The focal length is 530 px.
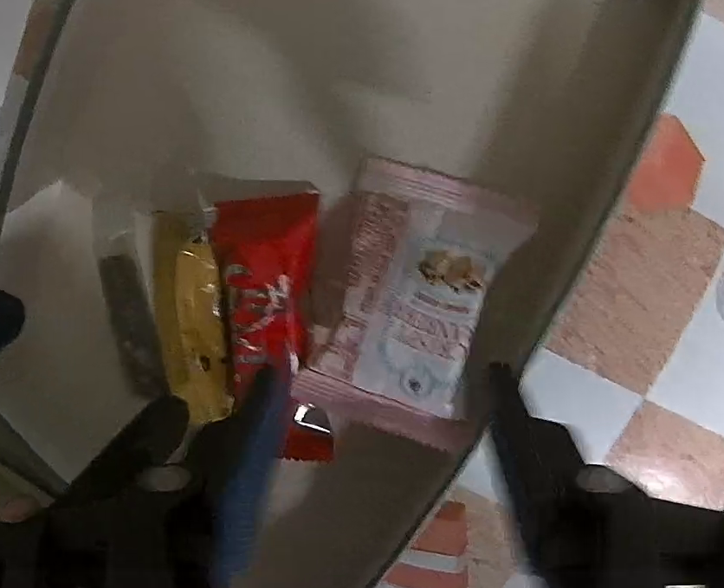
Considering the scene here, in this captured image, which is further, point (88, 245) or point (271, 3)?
point (88, 245)

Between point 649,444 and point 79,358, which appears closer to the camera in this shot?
point 649,444

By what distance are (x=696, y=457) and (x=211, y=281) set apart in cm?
18.2

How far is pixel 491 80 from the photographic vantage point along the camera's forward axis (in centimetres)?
15.4

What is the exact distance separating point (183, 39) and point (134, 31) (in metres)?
0.028

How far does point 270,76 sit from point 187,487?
0.143 meters

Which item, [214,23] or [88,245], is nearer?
[214,23]

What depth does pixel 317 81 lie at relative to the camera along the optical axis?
17.0 cm

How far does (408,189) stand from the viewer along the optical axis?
16.7 centimetres

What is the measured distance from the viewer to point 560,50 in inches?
5.72

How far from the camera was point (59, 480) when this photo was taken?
0.223 metres

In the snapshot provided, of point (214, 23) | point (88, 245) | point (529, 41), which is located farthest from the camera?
point (88, 245)

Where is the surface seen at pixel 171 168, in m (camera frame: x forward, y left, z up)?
(0.193, 0.074, 0.047)

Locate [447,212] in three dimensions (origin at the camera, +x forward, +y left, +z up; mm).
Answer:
(164, -27, 25)

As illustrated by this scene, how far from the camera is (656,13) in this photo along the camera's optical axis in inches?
5.22

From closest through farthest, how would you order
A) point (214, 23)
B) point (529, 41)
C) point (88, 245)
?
point (529, 41) < point (214, 23) < point (88, 245)

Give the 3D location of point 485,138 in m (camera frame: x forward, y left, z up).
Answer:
(0.158, -0.038, 0.048)

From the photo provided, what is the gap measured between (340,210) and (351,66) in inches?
1.91

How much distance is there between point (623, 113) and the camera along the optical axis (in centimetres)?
14.3

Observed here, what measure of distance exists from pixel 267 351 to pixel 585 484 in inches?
4.59

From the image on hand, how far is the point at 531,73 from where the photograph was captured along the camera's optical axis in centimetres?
15.0

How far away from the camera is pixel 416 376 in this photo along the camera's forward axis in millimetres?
158

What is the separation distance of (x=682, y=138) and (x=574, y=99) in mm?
38
